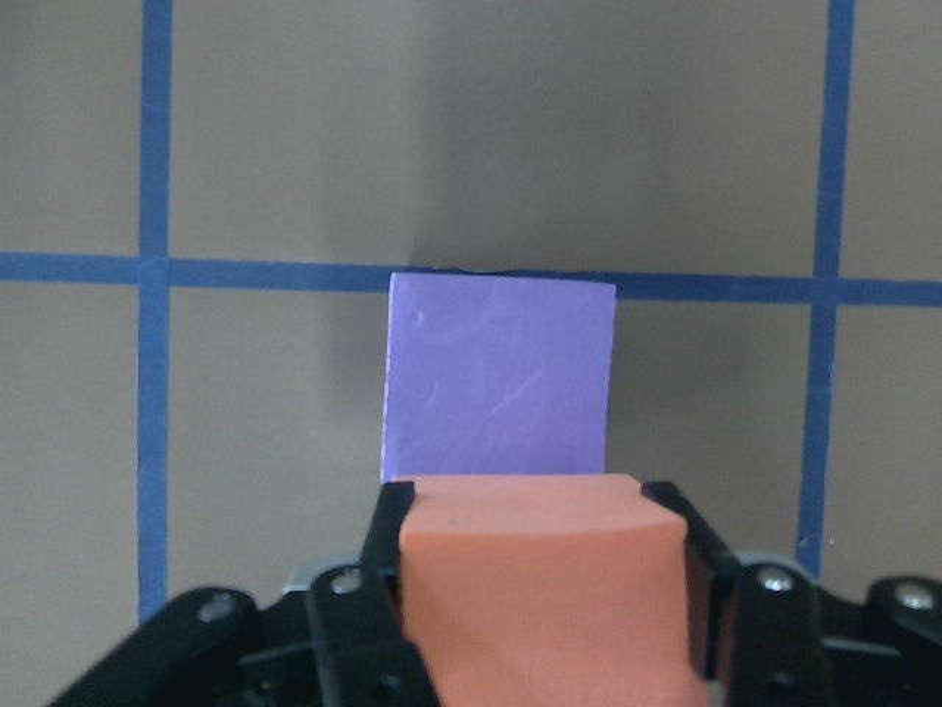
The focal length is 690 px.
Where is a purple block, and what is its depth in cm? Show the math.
Location: (502, 376)
Endpoints: (385, 376), (609, 386)
Size in pixels = sqrt((609 - 385)**2 + (386 - 376)**2) = 224 px
Actual size ~ 6.1 cm
Distance from the camera = focal length * actual size / size in pixels = 690 * 6.1 / 224 = 18.8 cm
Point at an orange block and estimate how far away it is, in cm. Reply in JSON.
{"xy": [546, 589], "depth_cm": 12.1}
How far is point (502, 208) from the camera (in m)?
0.24
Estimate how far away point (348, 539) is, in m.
0.25
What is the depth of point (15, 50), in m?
0.23
